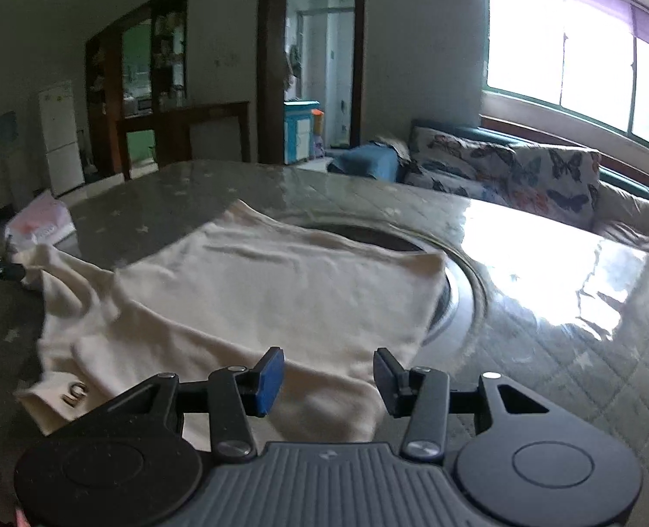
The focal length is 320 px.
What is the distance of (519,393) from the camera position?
72 mm

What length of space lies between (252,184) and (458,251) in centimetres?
37.6

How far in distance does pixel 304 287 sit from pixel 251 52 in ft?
8.174

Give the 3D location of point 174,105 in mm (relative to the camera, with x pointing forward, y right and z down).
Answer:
(2144, -1195, -1269)

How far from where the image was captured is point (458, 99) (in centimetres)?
165.9

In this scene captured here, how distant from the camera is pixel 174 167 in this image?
28.31 inches

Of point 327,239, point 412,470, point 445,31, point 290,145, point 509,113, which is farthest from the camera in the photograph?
point 290,145

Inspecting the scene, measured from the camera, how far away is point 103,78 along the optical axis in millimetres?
2945

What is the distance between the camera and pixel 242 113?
228.7cm

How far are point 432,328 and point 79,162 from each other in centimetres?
443.4

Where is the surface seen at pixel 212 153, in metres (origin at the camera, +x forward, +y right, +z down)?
(2.567, -0.969, -0.959)

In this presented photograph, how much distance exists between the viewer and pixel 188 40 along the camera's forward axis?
2189 mm

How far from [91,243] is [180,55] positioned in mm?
3162

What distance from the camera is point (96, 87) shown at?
9.969 ft

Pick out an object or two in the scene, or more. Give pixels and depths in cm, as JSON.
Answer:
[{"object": "glossy table", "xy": [544, 323], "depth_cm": 24.6}, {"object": "cream garment", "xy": [250, 297], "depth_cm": 27.4}]

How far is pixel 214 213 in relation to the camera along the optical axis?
17.52 inches

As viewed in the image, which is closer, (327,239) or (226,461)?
(226,461)

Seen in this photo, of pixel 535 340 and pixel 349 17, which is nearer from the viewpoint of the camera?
pixel 535 340
